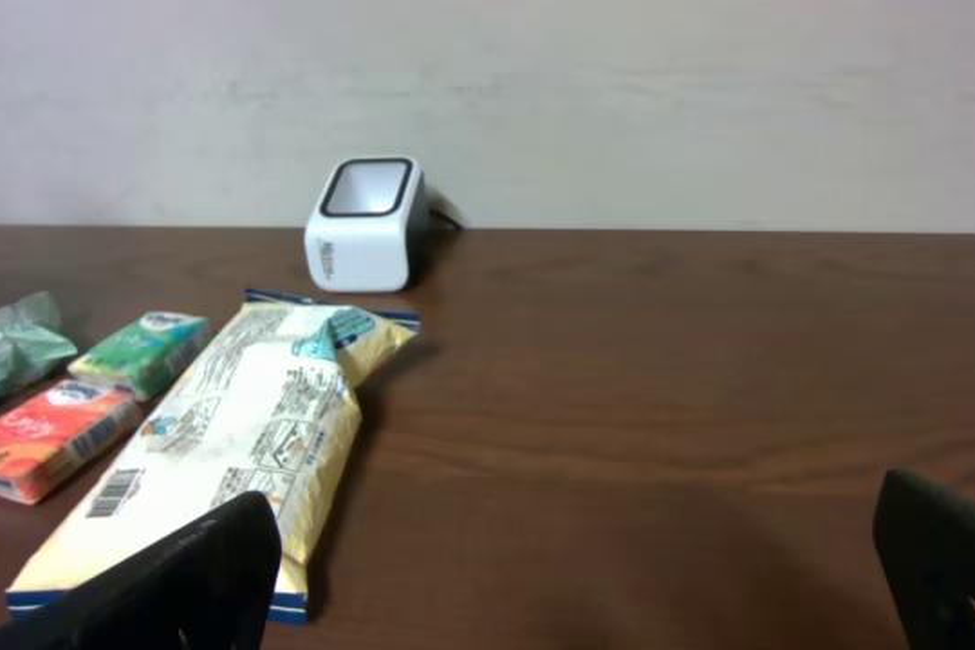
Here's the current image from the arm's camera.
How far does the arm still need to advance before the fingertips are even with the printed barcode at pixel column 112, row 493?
14.5 cm
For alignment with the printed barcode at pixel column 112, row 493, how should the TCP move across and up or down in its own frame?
Left by 21.7 cm and down by 11.9 cm
